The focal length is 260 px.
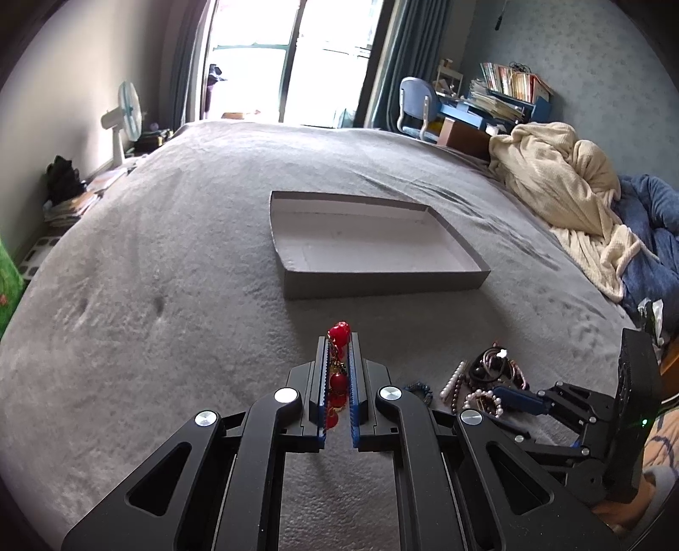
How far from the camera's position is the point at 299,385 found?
0.282ft

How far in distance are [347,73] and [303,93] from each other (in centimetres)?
50.2

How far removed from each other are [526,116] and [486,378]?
5.814ft

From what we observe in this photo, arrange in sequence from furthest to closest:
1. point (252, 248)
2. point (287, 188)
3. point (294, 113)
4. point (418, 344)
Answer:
point (294, 113) → point (287, 188) → point (252, 248) → point (418, 344)

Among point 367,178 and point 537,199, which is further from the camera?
point 537,199

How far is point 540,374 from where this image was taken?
0.247 m

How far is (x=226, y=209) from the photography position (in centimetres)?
36.8

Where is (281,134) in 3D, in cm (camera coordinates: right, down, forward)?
(-20.0, -49.5, 77.7)

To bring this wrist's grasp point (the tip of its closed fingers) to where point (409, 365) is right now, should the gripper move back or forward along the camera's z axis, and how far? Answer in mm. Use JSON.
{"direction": "forward", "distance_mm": 98}

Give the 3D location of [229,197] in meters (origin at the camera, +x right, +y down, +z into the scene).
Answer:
(-0.185, -0.140, 0.397)

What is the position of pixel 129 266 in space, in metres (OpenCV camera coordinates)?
(-0.247, -0.016, 0.234)

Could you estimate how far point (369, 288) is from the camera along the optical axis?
0.914 ft

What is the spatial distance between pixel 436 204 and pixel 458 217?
0.061 m

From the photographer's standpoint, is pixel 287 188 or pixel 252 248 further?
pixel 287 188

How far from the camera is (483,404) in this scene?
0.198 meters

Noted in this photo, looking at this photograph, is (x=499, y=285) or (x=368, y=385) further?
(x=499, y=285)

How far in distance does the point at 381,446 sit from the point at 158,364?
193mm

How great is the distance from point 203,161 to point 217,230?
0.315 m

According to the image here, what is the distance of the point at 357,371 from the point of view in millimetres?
93

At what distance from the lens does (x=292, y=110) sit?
2283mm

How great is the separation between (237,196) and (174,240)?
0.499 ft

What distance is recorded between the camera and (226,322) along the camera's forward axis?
0.725 ft

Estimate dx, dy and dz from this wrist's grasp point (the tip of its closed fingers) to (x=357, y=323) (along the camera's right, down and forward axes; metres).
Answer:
(0.018, 0.008, 0.126)

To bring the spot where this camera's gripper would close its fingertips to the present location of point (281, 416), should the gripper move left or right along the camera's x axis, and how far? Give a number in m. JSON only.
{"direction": "left", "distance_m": 0.017}

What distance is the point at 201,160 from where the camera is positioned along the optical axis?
0.509 m

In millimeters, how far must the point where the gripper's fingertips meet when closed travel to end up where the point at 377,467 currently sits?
98

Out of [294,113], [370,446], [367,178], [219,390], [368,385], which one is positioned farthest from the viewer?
[294,113]
